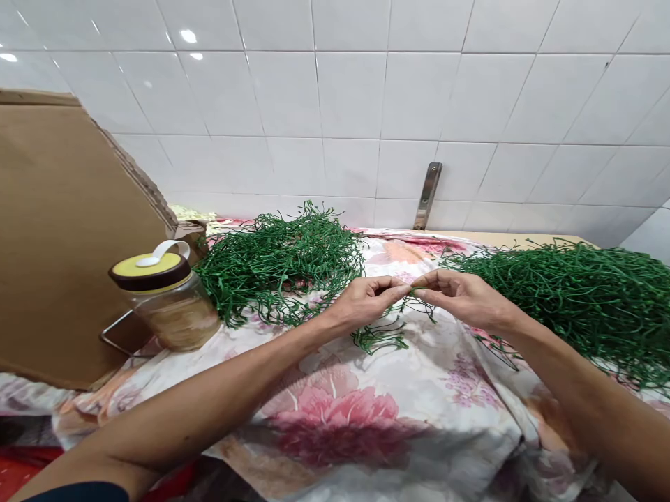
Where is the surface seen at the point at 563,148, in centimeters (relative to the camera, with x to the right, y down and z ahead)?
(56.3, -33.4, 49.1)

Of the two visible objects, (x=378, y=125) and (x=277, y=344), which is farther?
(x=378, y=125)

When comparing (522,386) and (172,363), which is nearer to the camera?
(522,386)

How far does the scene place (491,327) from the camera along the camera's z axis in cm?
23.2

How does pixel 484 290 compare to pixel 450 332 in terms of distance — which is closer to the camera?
pixel 484 290

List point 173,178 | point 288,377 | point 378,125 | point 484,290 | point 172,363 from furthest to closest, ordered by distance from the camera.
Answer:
point 173,178, point 378,125, point 172,363, point 288,377, point 484,290

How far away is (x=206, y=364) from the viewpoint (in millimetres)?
334

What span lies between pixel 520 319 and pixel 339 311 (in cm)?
20.2

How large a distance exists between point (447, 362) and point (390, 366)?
80 millimetres

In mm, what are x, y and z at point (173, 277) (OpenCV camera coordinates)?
(-182, 40, 282)

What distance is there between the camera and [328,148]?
59.5cm

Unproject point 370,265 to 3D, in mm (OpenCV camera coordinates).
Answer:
(86, 44, 521)

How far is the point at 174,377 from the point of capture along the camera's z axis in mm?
321

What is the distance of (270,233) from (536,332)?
47.6cm

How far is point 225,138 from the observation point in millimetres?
626

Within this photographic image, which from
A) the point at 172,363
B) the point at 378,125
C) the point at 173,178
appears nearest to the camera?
the point at 172,363

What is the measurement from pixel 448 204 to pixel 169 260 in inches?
26.75

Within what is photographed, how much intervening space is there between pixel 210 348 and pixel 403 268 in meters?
0.393

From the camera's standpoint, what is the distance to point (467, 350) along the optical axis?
30.7 centimetres

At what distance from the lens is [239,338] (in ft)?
1.207

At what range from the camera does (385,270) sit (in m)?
0.501

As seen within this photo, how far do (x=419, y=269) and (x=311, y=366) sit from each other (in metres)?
0.329

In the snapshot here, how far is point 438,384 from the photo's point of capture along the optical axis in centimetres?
27.1
